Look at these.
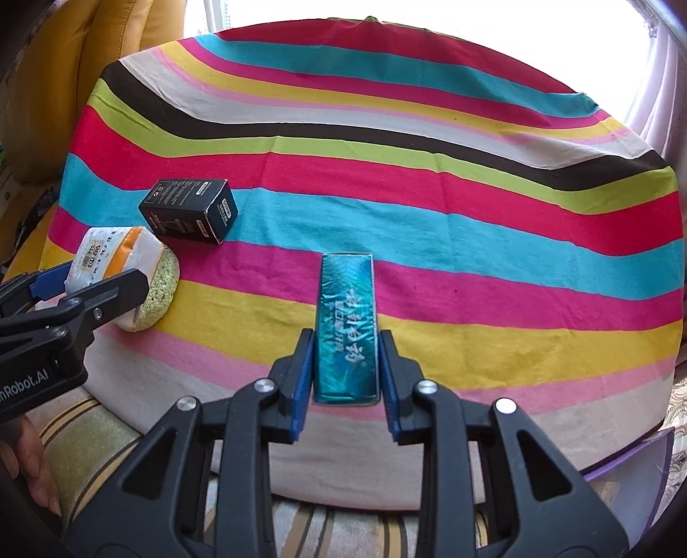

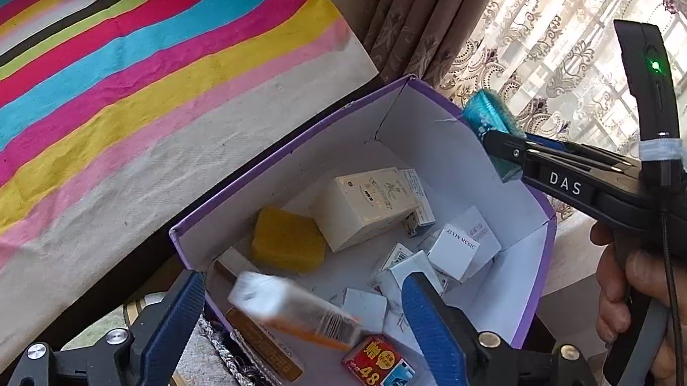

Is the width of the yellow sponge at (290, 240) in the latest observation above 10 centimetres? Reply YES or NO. NO.
